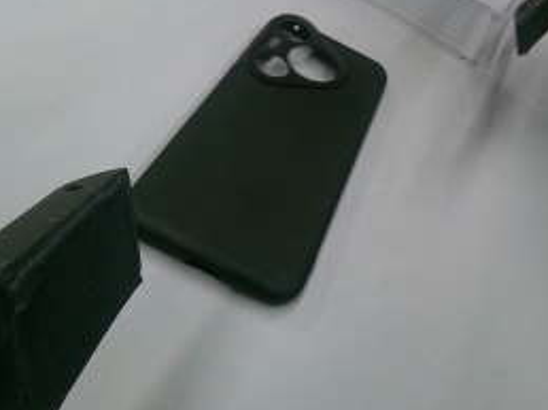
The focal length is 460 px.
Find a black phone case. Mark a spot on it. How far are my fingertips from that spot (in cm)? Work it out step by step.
Where the fingertips would meet: pixel (353, 186), depth ≈ 11.2 cm
Black phone case: pixel (238, 190), depth ≈ 19.4 cm
Ahead = object depth − fingertip depth = 19.4 − 11.2 = 8.2 cm
Right of the fingertips ≈ -4.1 cm
Down from the fingertips ≈ 0.3 cm
Straight-line distance = √(ahead² + right² + down²) = √(8.2² + (-4.1)² + 0.3²) = 9.2 cm
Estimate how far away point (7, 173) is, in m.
0.177
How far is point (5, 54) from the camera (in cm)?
20.8
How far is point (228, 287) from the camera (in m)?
0.178
